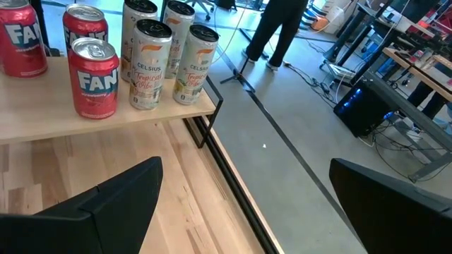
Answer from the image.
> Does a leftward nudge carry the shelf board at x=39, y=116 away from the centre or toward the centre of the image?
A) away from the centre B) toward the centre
A
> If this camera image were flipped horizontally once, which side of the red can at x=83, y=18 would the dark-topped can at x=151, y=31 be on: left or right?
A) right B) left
B
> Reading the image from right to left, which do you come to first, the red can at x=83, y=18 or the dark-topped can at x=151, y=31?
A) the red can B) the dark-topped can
B
